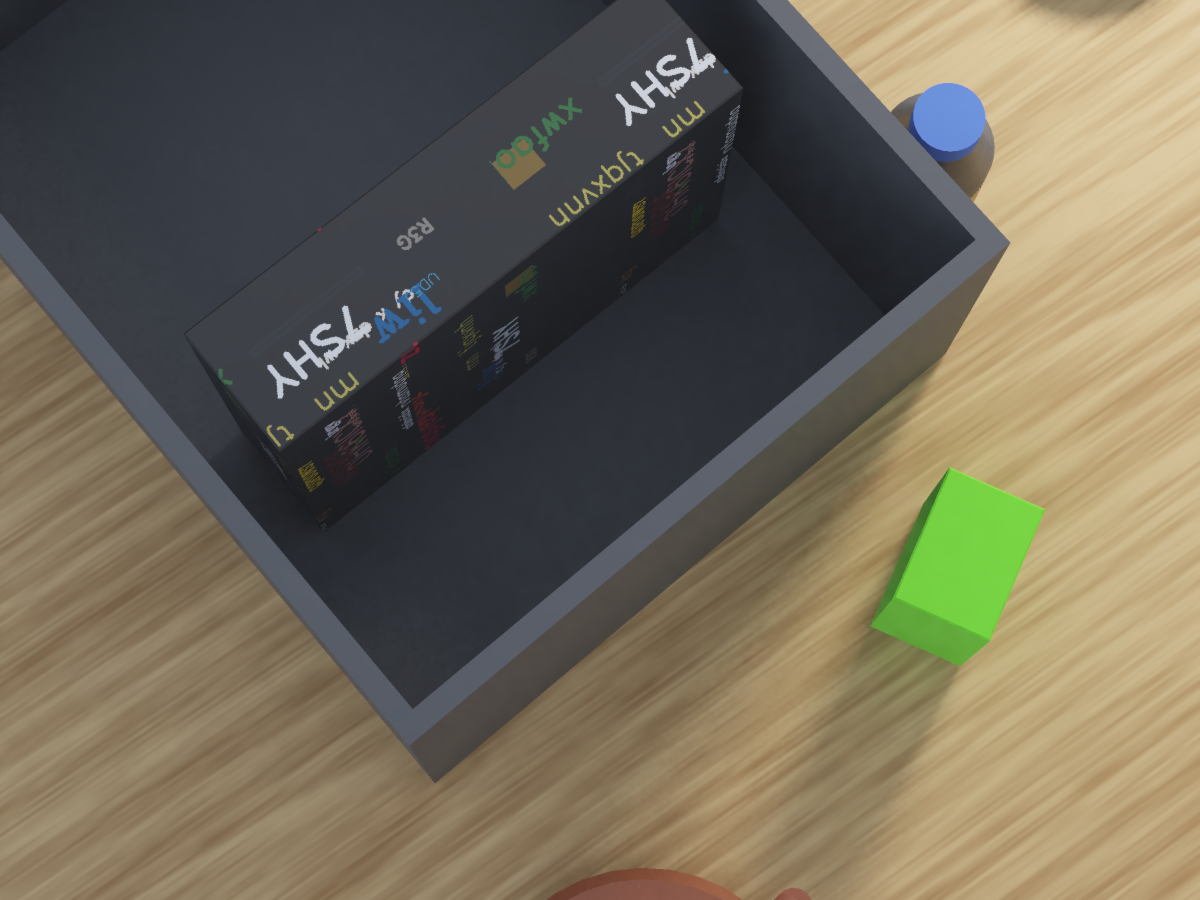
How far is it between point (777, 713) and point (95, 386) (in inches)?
13.36

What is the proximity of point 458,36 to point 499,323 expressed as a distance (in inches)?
7.95

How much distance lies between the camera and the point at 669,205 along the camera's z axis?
1.028 meters

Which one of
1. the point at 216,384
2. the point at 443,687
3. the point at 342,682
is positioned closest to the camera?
the point at 443,687

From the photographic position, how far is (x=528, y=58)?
3.714ft

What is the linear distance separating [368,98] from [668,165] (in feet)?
0.694

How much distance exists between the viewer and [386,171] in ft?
3.672

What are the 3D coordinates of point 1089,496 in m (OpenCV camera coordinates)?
(0.220, 0.021, 1.093)

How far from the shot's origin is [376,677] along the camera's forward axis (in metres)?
0.902

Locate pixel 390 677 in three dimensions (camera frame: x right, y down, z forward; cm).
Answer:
(-9.2, 10.0, 106.9)

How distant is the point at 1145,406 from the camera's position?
3.616 feet

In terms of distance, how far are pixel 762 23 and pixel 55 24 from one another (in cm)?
35.7

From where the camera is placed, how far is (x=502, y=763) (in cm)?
106.5

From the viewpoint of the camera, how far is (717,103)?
3.119 feet

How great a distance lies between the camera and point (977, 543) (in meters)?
1.006

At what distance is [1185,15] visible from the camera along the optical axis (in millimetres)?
1143

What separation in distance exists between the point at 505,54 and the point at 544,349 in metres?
0.147

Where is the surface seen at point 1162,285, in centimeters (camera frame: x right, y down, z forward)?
(25.7, -7.5, 111.4)

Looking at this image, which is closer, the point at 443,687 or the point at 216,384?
the point at 443,687

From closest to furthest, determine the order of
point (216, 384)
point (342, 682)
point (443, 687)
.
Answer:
point (443, 687)
point (216, 384)
point (342, 682)

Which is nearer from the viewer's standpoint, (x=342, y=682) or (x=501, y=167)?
(x=501, y=167)

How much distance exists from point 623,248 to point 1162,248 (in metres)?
0.262
